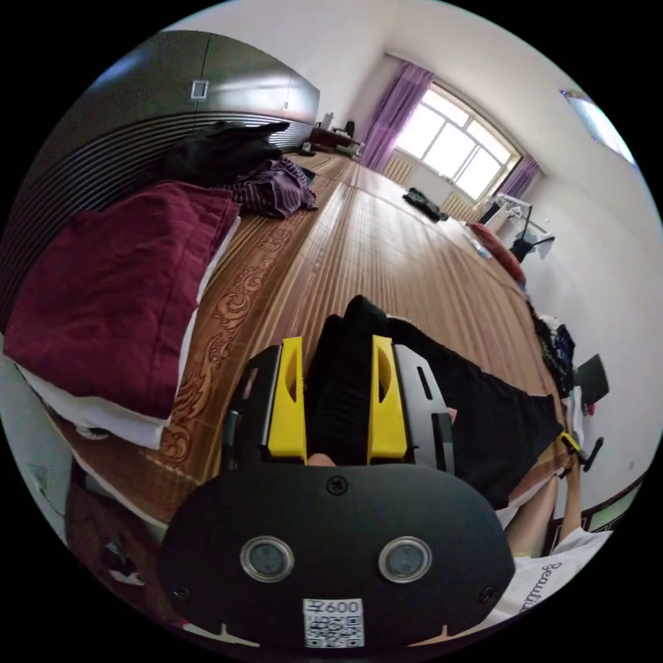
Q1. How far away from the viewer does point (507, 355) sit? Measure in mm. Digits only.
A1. 790

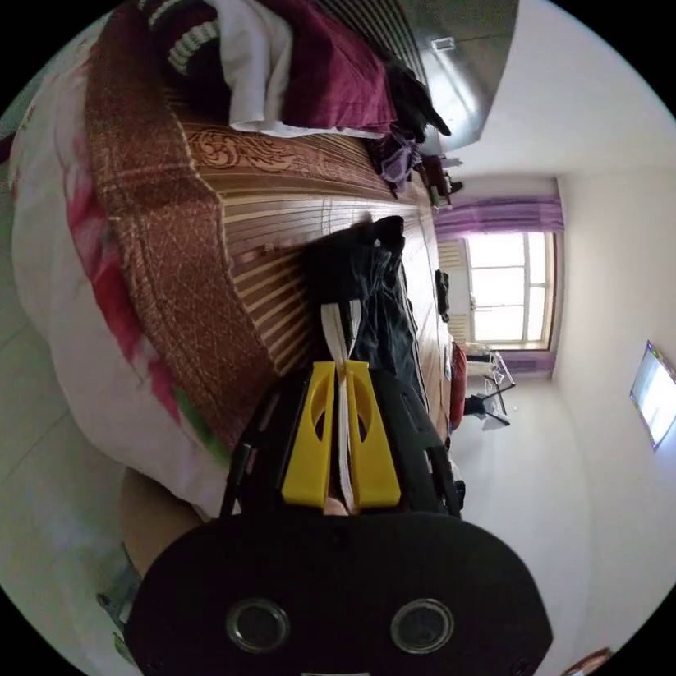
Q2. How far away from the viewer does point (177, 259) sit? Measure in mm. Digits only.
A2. 169

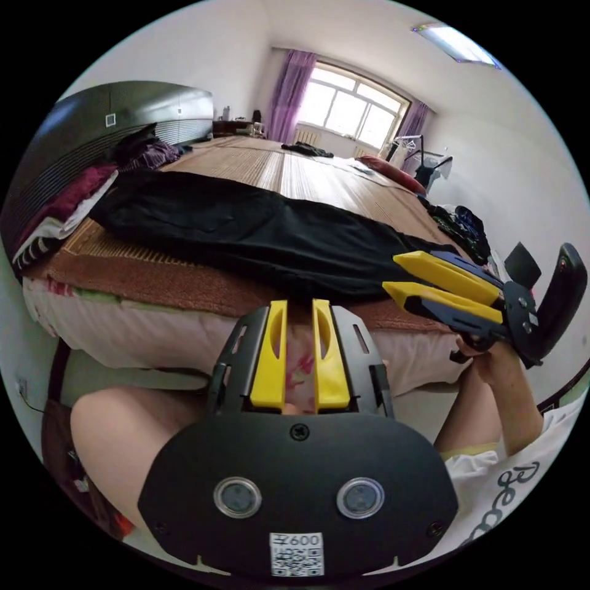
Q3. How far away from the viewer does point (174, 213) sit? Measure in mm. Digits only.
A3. 370

